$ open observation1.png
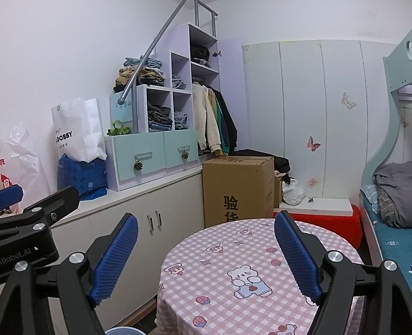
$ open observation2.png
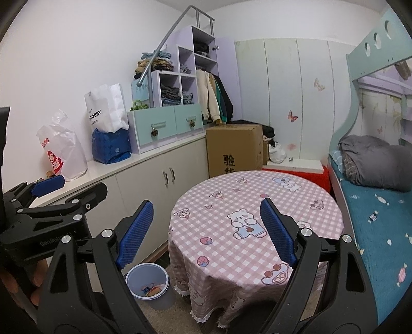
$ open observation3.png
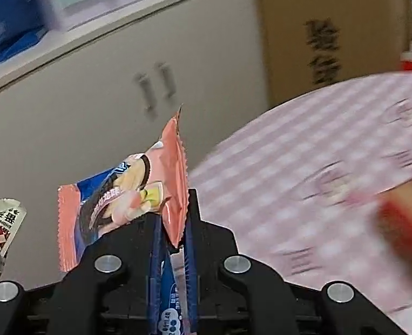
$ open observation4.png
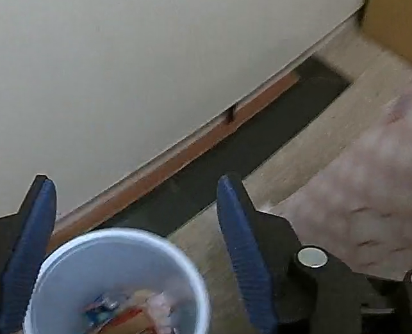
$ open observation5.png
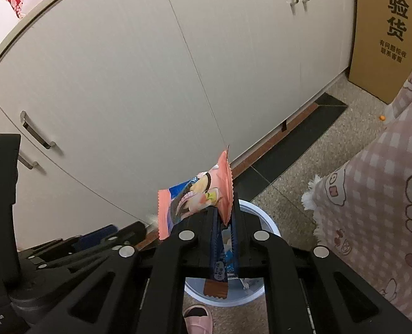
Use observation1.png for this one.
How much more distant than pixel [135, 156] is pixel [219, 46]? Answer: 0.76 metres
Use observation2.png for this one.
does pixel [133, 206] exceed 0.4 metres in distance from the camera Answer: Yep
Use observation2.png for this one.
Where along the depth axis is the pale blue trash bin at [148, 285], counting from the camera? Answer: 0.72 metres
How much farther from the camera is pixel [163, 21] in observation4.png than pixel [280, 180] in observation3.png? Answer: 0.31 metres
